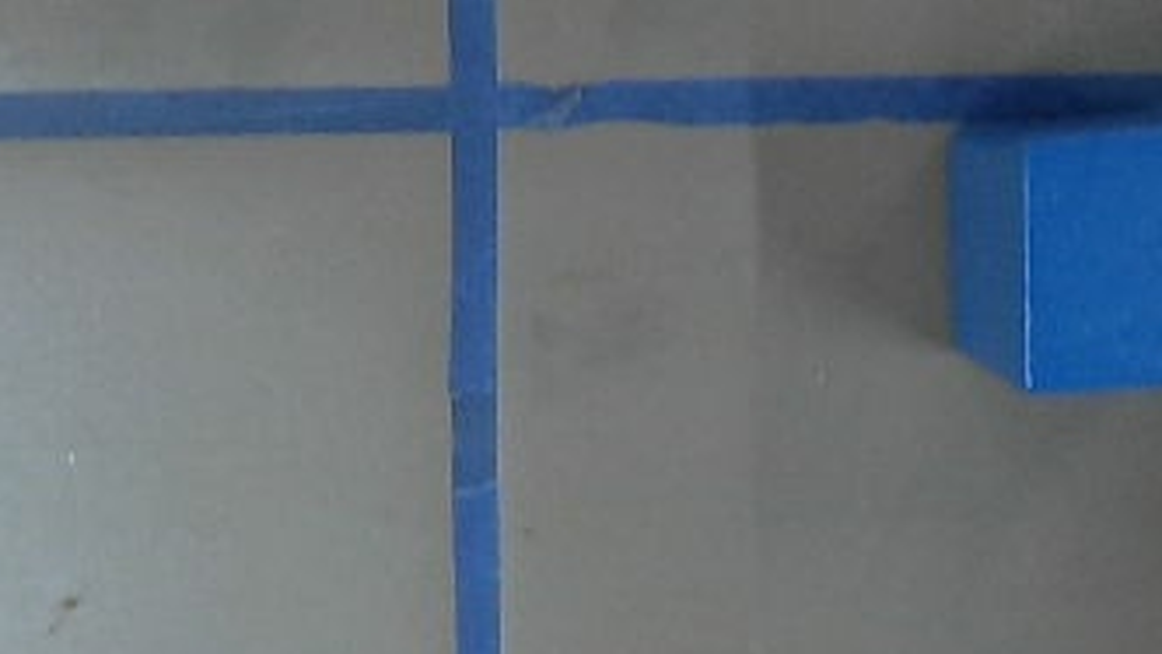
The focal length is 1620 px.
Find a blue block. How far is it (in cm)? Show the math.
Location: (1111, 243)
Edge pixels: (1114, 123), (1122, 385)
Apparent span = √((1122 - 1114)² + (385 - 123)²) = 262 px
True span ≈ 5.0 cm
Distance from the camera = focal length × true span / apparent span = 1620 × 5.0 / 262 = 30.9 cm
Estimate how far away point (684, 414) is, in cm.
36.4
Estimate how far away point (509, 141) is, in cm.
35.1
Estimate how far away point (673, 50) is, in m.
0.35
